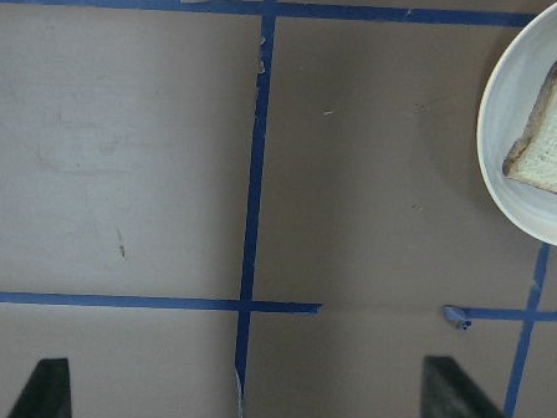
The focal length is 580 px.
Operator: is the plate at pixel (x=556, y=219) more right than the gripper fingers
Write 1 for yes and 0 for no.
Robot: 1
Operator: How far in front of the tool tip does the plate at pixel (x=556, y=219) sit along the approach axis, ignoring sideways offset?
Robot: 11.4 inches ahead.
